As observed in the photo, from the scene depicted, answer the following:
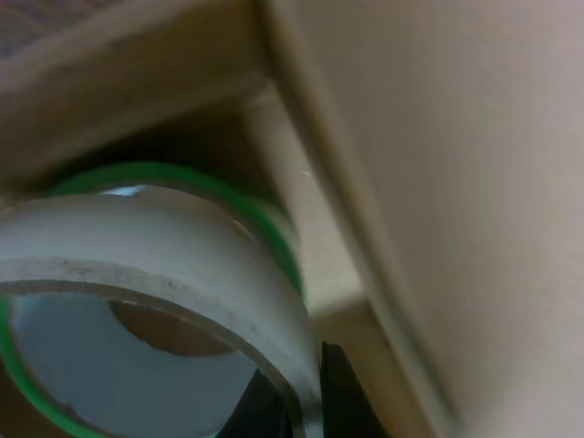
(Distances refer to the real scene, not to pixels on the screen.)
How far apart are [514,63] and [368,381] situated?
0.481 feet

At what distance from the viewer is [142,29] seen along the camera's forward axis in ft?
0.50

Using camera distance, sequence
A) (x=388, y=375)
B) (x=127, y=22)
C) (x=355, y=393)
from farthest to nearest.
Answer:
(x=388, y=375) → (x=127, y=22) → (x=355, y=393)

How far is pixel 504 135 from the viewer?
0.16 meters

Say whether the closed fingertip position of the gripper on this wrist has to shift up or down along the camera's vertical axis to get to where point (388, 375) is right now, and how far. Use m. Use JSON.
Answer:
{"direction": "down", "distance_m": 0.035}

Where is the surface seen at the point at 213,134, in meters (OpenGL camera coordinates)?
(-0.030, 0.033, -0.155)

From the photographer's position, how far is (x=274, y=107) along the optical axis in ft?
0.51

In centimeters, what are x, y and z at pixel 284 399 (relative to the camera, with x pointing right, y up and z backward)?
(-0.1, -3.5, -7.6)

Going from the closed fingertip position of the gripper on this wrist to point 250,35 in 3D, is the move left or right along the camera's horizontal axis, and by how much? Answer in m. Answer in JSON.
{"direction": "left", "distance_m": 0.019}

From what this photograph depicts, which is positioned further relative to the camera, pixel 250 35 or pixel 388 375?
pixel 388 375

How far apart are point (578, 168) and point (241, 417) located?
17.0cm

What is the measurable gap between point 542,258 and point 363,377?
9.4 centimetres

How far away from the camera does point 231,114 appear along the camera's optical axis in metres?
0.15

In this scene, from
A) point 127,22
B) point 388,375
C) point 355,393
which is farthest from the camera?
point 388,375

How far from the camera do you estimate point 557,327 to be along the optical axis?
0.17 metres

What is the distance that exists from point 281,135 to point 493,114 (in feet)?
0.28

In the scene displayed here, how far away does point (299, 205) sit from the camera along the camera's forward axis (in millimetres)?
162

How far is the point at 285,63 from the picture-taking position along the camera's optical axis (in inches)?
6.01

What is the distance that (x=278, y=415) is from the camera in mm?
69

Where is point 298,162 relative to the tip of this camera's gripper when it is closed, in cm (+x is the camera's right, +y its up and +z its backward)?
(-0.1, 5.7, -6.4)

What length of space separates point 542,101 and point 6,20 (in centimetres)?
21.1

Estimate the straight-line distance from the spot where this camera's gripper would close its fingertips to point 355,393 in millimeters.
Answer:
28

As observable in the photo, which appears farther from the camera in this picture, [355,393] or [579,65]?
[579,65]

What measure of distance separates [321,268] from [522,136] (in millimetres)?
99

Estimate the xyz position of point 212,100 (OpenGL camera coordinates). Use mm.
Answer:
(-30, 46, -152)

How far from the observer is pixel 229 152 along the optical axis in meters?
0.16
